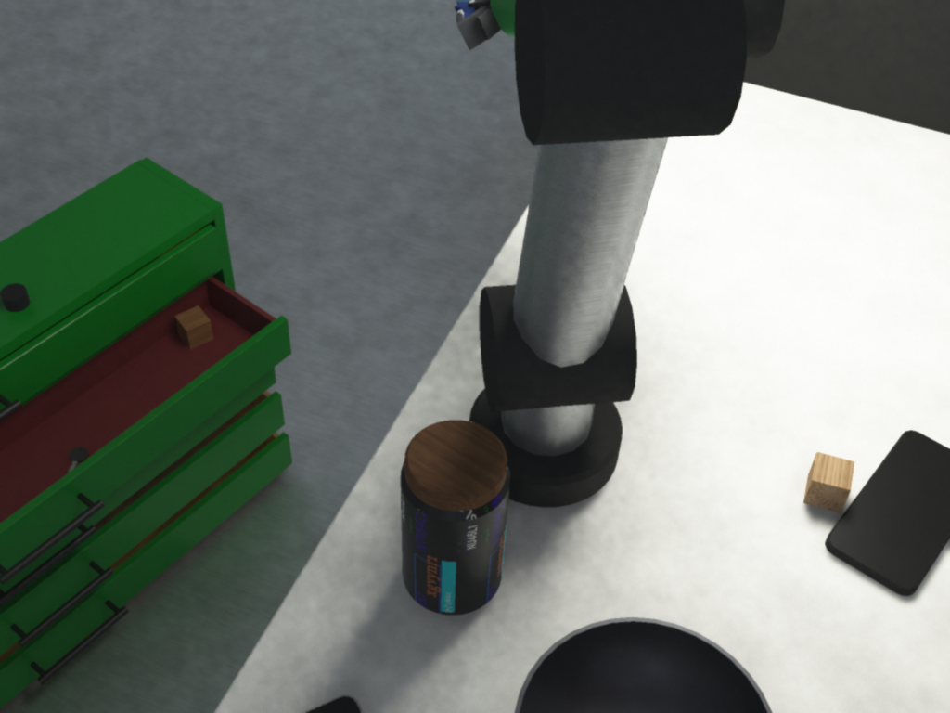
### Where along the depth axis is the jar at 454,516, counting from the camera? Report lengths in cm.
76.1 cm

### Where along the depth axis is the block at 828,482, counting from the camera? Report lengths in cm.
90.4 cm

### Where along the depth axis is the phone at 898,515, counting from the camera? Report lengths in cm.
91.1 cm

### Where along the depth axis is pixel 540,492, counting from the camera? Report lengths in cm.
89.8 cm

